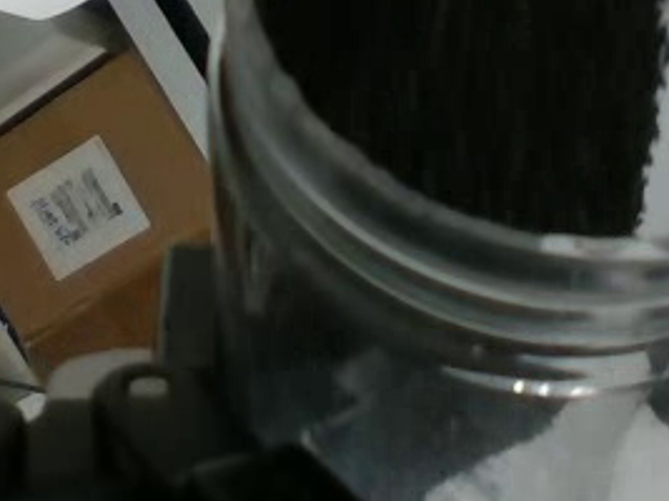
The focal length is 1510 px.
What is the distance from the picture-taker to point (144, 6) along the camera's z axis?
1.019 metres

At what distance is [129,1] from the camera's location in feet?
3.450

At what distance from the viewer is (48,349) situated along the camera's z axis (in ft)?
4.405

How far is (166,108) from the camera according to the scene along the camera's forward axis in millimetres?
1300

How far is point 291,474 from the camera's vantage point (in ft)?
0.394

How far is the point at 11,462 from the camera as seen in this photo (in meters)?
0.137

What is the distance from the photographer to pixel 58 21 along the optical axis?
1.174 meters

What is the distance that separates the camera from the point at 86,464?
140 mm

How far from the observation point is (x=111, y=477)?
0.454 ft
